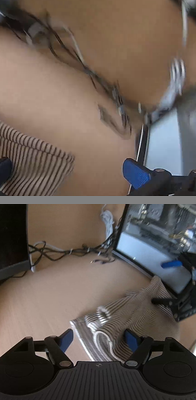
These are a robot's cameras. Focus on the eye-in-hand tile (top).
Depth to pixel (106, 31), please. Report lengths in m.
0.419
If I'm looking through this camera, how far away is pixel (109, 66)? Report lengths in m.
0.458
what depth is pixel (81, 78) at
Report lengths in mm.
402
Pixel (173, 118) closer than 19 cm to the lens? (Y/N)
N
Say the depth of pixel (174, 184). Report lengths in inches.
3.0
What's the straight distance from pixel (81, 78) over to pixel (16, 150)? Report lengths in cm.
29.7
